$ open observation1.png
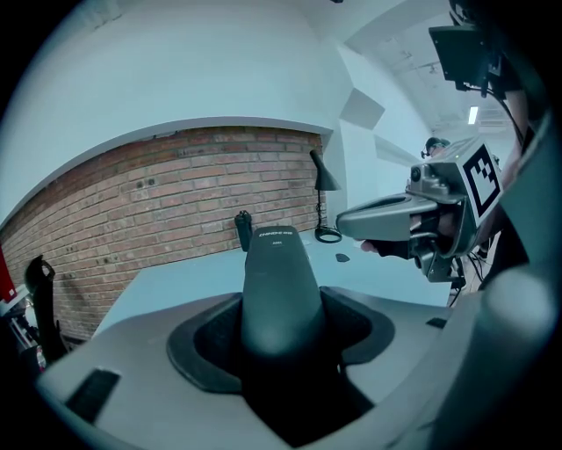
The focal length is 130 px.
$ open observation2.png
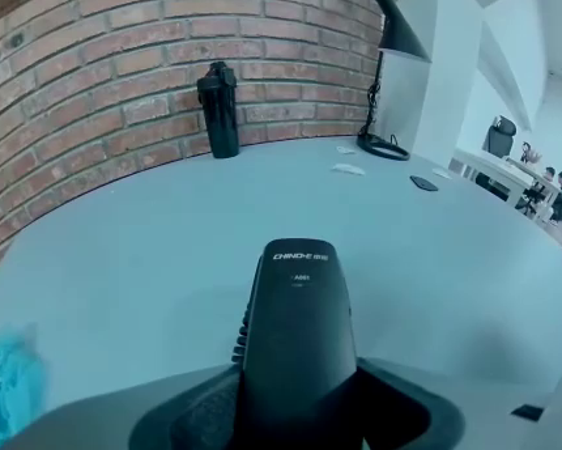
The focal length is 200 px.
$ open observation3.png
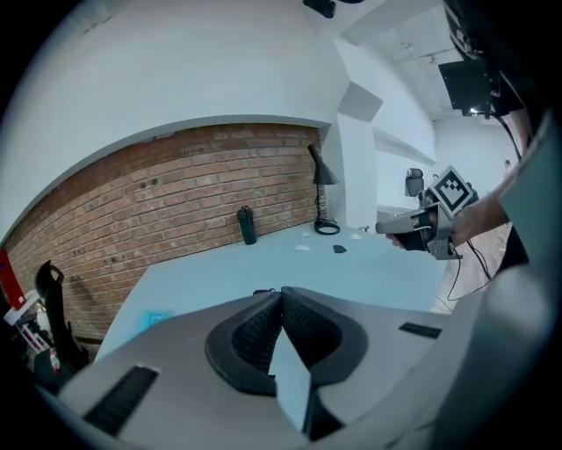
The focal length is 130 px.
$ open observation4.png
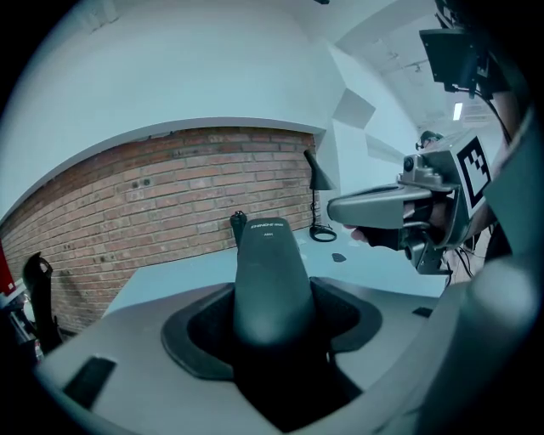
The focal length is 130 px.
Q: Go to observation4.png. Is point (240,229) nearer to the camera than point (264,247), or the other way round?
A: Point (264,247).
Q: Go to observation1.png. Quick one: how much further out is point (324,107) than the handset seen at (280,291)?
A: 56.4cm.
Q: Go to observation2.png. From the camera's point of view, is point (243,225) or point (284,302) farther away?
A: Point (243,225).
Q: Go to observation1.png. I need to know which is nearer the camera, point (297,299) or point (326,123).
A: Point (297,299).
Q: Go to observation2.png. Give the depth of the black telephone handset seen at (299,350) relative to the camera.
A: 8.2cm.
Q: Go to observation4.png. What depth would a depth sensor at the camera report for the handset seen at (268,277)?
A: 9.4cm.
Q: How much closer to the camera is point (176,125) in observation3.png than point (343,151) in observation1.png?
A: 29.1cm.
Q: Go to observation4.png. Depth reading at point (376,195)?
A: 9.7cm.
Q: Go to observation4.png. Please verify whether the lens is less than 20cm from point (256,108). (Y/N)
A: N.
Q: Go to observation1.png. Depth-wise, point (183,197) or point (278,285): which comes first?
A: Point (278,285).
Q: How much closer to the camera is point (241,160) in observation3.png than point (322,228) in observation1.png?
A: 14.3cm.
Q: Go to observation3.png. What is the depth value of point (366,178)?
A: 85.0cm.
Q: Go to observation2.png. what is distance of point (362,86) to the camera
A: 63.7cm.
